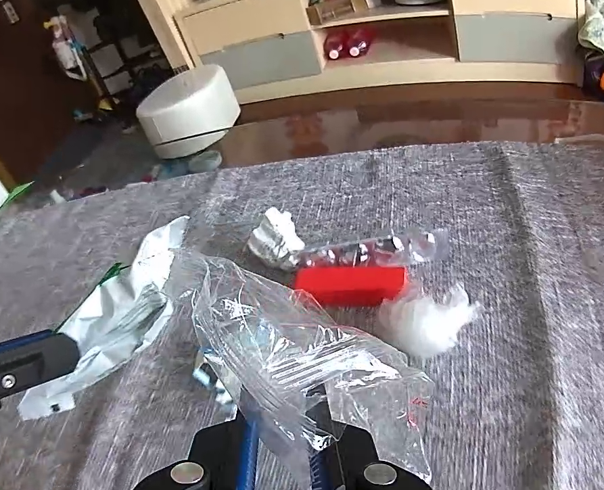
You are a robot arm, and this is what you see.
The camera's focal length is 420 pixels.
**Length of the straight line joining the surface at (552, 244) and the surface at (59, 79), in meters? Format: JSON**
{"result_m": 2.593}

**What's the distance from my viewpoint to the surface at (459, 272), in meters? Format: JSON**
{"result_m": 0.288}

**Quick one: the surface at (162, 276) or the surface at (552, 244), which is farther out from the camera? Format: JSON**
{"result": "surface at (552, 244)"}

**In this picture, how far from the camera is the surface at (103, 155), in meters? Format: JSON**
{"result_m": 1.669}

